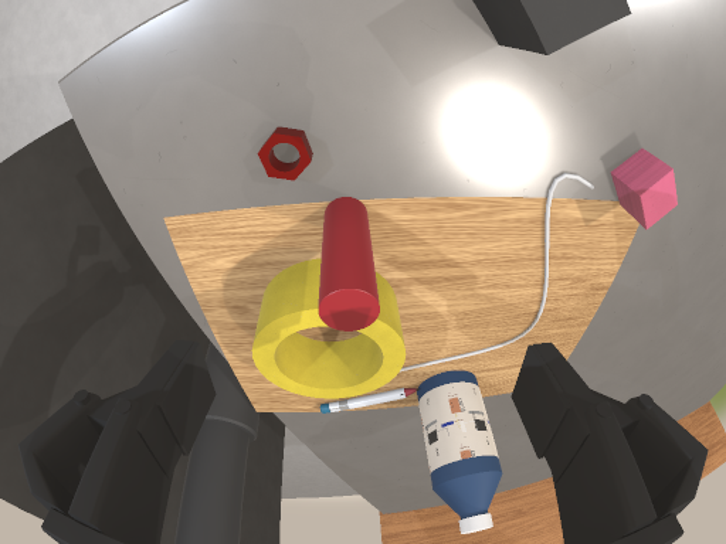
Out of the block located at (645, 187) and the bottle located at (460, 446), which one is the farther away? The bottle.
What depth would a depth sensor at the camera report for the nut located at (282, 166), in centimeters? 18.3 cm.
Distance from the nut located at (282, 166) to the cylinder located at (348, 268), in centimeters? 7.6 cm.
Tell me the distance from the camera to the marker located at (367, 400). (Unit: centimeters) 34.9 cm.
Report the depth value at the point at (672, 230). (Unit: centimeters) 23.2 cm.
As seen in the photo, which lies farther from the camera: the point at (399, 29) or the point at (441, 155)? The point at (441, 155).
